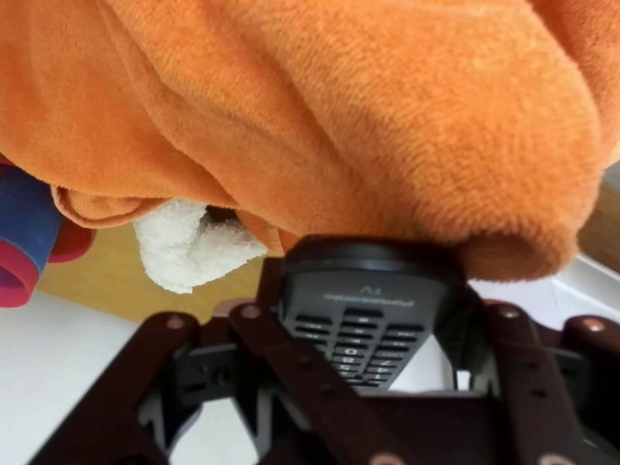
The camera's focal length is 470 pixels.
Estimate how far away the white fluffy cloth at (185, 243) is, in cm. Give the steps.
Physical size ~ 8.4 cm
Edge pixels: (142, 264), (237, 220)
Size in the image = sqrt((237 - 142)**2 + (264 - 220)**2) = 105 px
Distance = focal length * physical size / size in the image = 470 * 8.4 / 105 = 37.6 cm
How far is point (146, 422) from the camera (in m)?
0.090
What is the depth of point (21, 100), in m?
0.301
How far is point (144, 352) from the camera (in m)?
0.107
